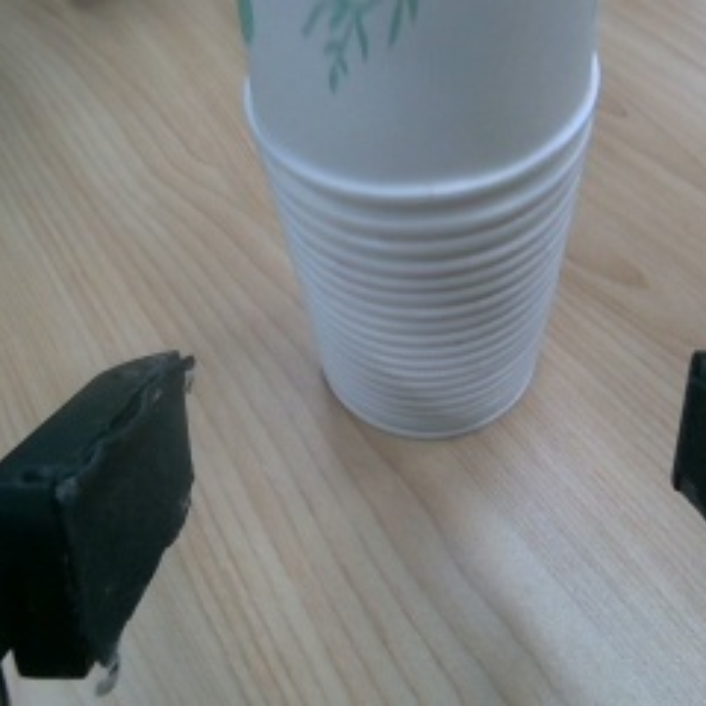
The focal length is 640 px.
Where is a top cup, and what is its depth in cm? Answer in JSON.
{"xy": [416, 92], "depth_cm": 10.2}
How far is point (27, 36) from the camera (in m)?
0.340
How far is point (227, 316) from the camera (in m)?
0.230
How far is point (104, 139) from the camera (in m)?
0.289
